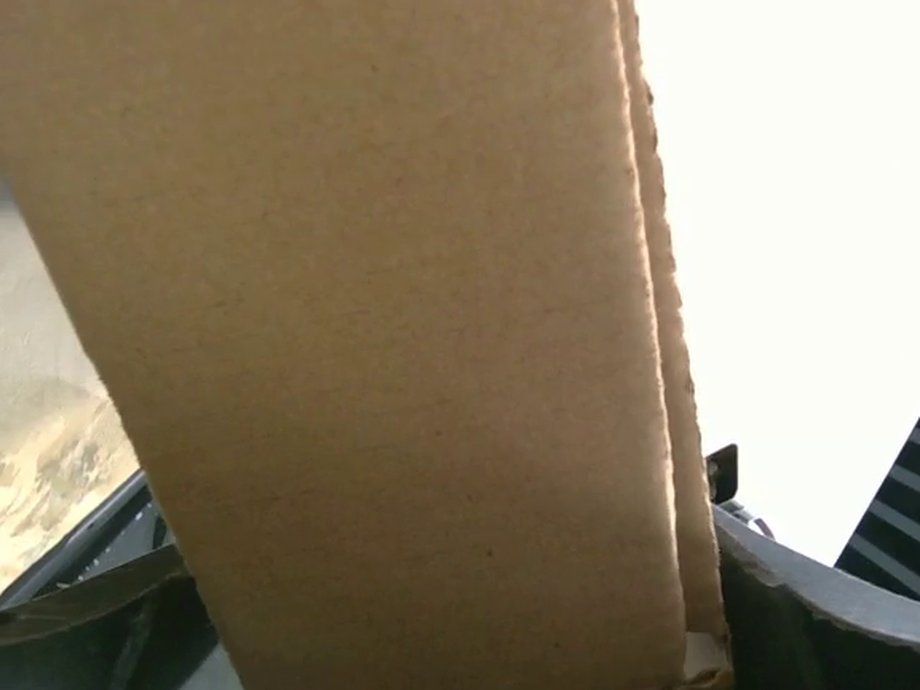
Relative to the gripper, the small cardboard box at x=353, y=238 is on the left.
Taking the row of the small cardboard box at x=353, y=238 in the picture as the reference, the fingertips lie below it.
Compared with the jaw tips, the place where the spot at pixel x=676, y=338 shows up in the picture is higher.
